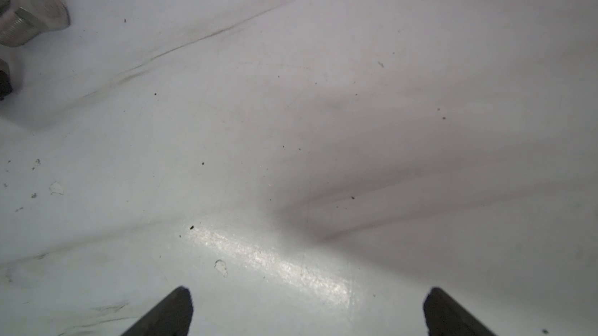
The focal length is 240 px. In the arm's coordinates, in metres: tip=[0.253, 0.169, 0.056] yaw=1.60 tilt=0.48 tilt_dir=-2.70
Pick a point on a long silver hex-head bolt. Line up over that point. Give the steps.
Long silver hex-head bolt: pixel (35, 14)
Where the gripper would land: (320, 255)
Offset right in the picture ≈ -0.172 m
Offset up in the picture ≈ 0.135 m
Picture right, in the arm's axes = (cos(yaw), sin(yaw)) = (cos(1.60), sin(1.60)) = (-0.029, 1.000)
Picture up, in the arm's axes = (-sin(yaw), cos(yaw)) = (-1.000, -0.029)
Move = offset right * picture right + offset up * picture up = -0.172 * (-0.029, 1.000) + 0.135 * (-1.000, -0.029) = (-0.130, -0.176) m
New position = tip + move = (0.253, 0.169) + (-0.130, -0.176) = (0.123, -0.007) m
Distance to move = sqrt((-0.130)^2 + (-0.176)^2) = 0.219 m
Already lined up (within 0.02 m)? 0.219 >= 0.02, so no
